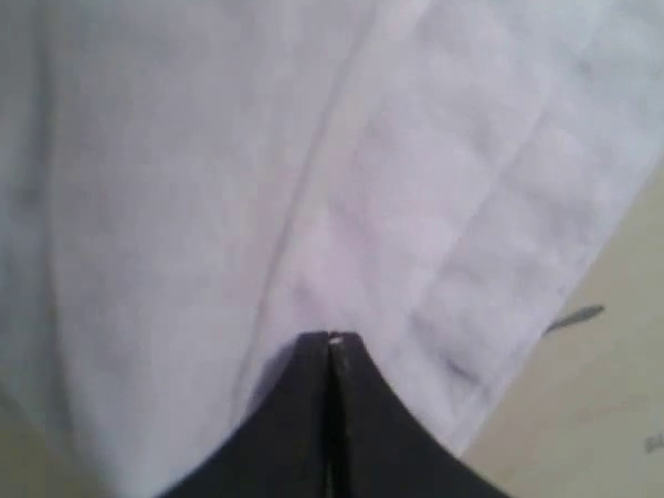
[request] Find the depth of the spot at [419, 346]. Use cm. Just the number.
[reply] 11.9
[request] Find the depth of the spot at [196, 30]. Use cm. Just the number.
[reply] 11.1
[request] Find the depth of the spot at [423, 269]. Use cm. Just the number.
[reply] 11.9
[request] Find the depth of the spot at [493, 351]. Use cm. Just the number.
[reply] 11.8
[request] Find the depth of the spot at [225, 72]. Use cm. Just the number.
[reply] 11.3
[request] Find the depth of the spot at [604, 30]. Use cm. Just the number.
[reply] 11.3
[request] What's the z-distance of the spot at [434, 214] from the camera? Use cm. Just the number.
[reply] 11.8
